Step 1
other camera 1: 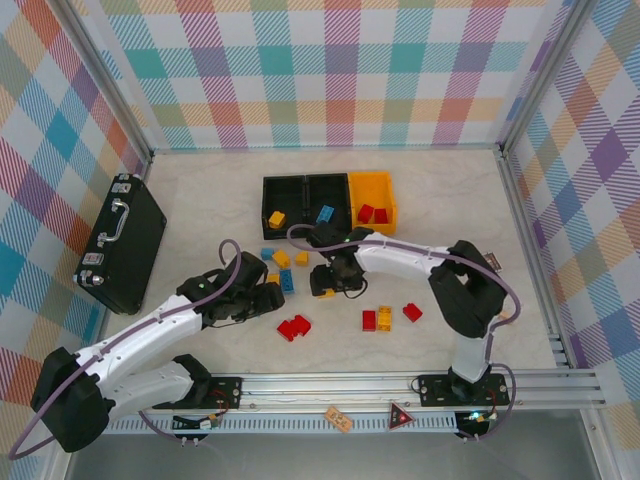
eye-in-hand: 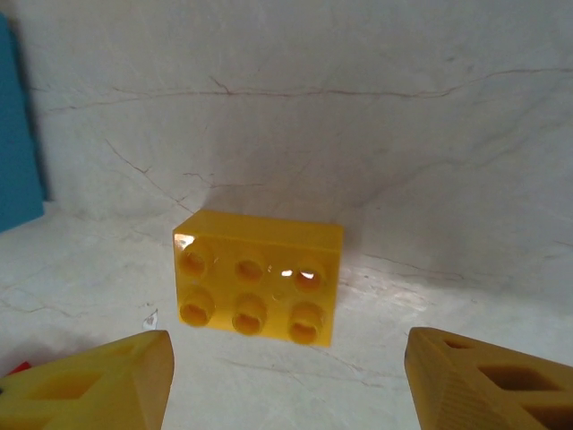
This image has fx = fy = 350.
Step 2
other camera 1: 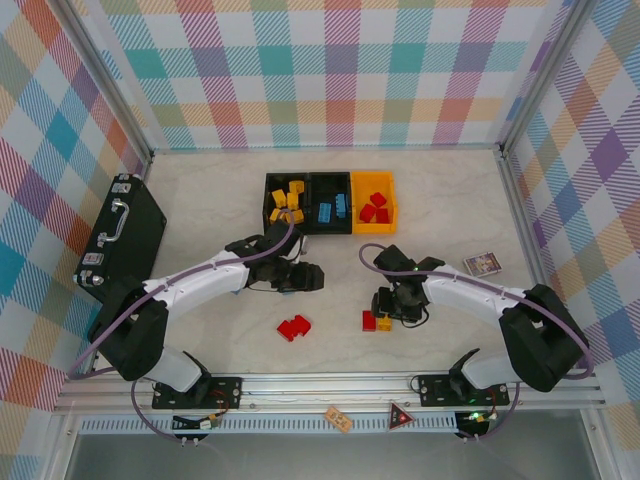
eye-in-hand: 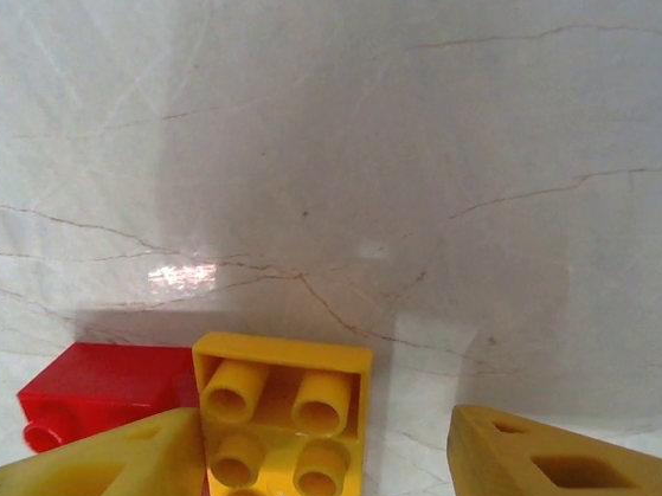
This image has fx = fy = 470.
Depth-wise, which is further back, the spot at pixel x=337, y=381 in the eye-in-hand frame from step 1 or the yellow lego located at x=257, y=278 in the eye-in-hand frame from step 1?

My answer is the spot at pixel x=337, y=381 in the eye-in-hand frame from step 1.

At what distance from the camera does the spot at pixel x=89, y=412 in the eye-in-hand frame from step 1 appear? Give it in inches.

The depth is 2.2 inches.

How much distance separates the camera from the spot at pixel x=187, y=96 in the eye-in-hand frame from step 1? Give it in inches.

About 4.1 inches.

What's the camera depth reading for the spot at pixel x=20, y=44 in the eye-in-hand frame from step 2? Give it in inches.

Its depth is about 3.3 inches.

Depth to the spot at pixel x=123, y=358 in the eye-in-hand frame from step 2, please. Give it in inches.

4.0 inches from the camera.

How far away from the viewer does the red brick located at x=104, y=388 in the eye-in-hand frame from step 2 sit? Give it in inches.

The camera is 3.7 inches from the red brick located at x=104, y=388 in the eye-in-hand frame from step 2.

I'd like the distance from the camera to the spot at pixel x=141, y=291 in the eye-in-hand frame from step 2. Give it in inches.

The spot at pixel x=141, y=291 in the eye-in-hand frame from step 2 sits about 4.0 inches away.

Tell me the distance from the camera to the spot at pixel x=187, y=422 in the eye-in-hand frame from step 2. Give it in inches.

That's 3.2 inches.

